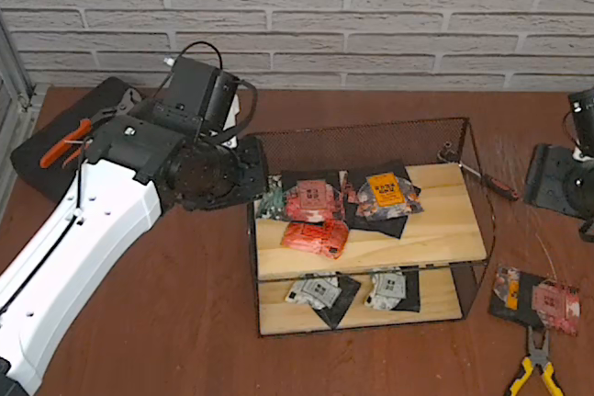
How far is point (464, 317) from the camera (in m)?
0.94
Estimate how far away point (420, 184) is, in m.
0.89
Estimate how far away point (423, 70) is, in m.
1.24
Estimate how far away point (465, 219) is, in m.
0.86
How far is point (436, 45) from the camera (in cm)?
119.0
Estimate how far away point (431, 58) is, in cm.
121.7
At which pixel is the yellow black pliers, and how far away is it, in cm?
(537, 338), 92.3 cm
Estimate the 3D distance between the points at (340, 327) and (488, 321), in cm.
21.5
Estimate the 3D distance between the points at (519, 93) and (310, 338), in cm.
62.0
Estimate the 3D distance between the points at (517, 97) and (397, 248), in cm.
53.5
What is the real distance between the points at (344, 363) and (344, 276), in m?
0.12
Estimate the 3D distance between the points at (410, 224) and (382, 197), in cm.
5.1
